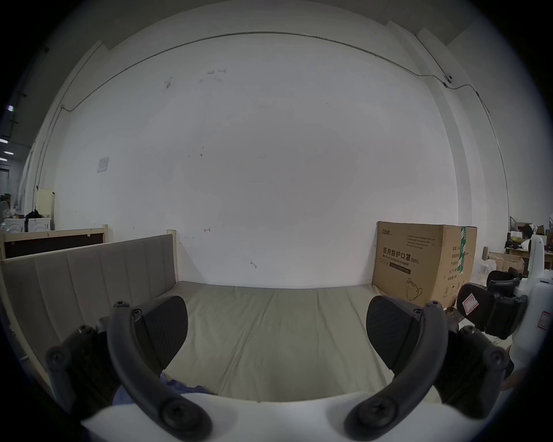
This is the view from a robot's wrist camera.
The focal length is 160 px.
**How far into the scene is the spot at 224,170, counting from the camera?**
The camera is 106.8 centimeters from the spot at 224,170.

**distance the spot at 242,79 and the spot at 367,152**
roughly 123.3 centimeters

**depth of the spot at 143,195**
I'd say 104.7 centimeters.

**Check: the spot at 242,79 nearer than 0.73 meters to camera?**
No.

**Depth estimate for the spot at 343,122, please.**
It's about 108.4 centimeters away.

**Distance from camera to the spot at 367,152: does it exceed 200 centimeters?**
No.

